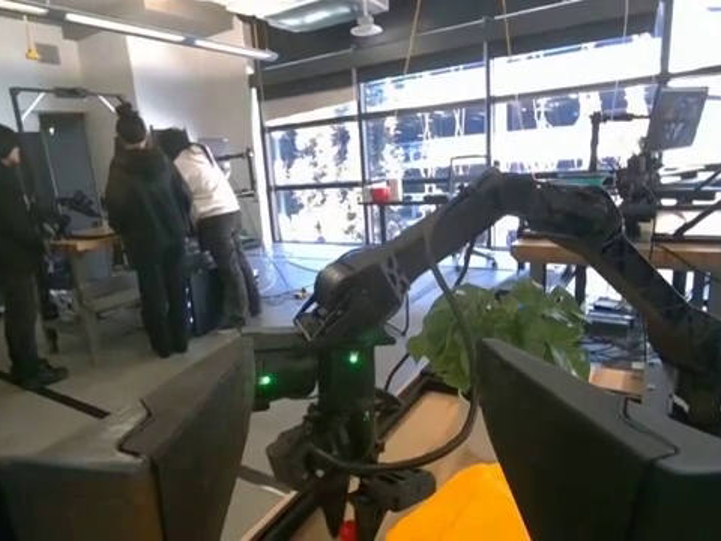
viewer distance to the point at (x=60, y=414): 2.5m
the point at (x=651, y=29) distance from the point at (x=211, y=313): 3.8m
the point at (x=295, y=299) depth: 4.0m
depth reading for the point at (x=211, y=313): 3.7m
